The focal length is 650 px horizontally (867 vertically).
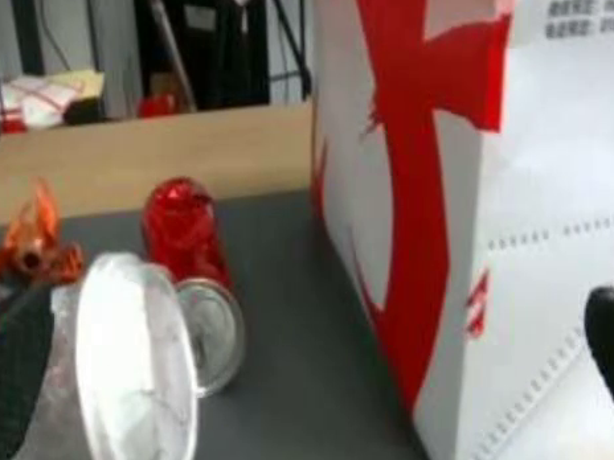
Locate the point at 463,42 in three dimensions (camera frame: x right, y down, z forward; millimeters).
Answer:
(57, -51, 240)

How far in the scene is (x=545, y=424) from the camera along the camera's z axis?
27.8 cm

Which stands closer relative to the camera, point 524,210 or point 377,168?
point 524,210

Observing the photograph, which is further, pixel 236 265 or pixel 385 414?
pixel 236 265

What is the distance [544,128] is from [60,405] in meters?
0.203

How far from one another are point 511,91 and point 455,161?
32mm

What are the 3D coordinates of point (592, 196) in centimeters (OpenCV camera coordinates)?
(10.7, -0.9, 24.7)

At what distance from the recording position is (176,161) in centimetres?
66.9

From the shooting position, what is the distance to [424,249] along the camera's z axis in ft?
0.954

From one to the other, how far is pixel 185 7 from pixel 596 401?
2587mm

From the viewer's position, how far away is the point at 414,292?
12.03 inches

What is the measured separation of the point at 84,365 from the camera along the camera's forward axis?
250mm

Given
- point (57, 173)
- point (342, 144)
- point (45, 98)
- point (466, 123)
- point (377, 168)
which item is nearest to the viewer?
point (466, 123)

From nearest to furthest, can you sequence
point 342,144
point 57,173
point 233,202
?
point 342,144 → point 233,202 → point 57,173

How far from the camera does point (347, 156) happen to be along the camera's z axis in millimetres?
388

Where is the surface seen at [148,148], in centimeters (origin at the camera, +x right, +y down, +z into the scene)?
(-17.7, -6.8, 70.2)

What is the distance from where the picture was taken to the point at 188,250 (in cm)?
41.0

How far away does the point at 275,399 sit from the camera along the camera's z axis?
0.355 m

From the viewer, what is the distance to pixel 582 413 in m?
0.279

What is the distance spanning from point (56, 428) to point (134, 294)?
0.179 feet

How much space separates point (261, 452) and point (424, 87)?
0.516 feet

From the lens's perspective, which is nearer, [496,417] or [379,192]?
[496,417]

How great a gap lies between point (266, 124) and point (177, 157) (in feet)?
0.380
